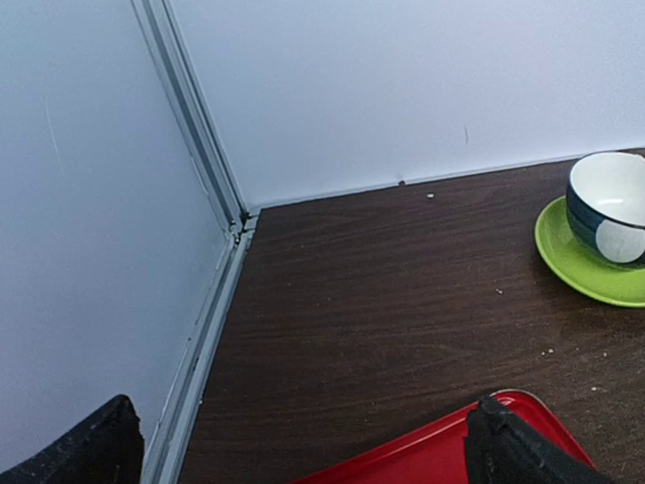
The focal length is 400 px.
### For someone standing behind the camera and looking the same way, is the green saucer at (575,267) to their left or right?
right

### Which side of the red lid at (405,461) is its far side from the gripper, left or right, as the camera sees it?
right

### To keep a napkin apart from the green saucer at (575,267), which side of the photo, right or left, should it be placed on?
left

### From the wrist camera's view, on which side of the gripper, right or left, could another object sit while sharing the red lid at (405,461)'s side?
right

